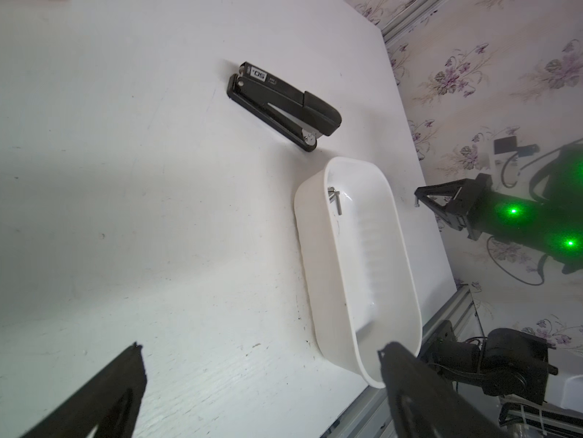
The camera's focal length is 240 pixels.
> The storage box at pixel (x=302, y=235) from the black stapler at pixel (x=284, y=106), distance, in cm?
roughly 15.6 centimeters
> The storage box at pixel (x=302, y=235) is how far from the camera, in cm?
roughly 31.2 centimeters
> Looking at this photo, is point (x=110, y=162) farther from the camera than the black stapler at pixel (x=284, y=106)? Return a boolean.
false
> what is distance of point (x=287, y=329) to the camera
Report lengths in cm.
roughly 28.2 centimeters
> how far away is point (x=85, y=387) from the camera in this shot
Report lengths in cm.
roughly 6.5 centimeters
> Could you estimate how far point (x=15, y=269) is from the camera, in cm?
roughly 14.1 centimeters
